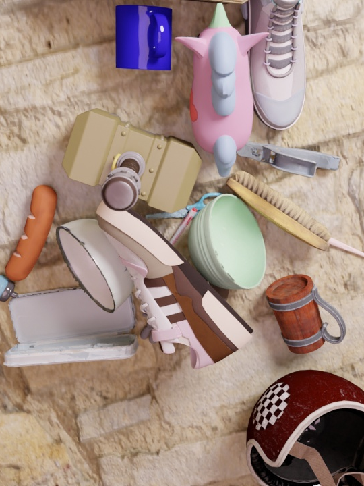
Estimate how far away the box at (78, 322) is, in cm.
99.1
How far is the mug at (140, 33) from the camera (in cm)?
87.1
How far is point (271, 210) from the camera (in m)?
0.961
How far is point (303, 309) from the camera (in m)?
0.976
